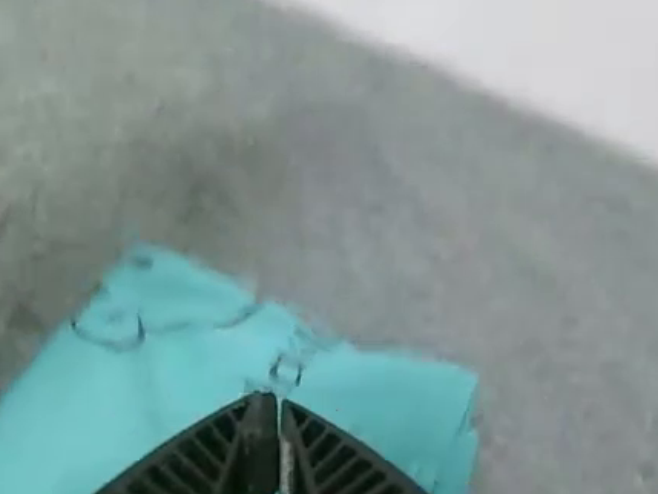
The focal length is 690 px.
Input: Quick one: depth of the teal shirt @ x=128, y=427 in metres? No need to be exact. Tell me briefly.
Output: Depth: 0.24 m.
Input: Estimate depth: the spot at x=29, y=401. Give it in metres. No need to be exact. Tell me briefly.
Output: Estimated at 0.24 m.
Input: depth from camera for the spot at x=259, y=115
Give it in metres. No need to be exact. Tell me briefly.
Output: Approximately 0.38 m.
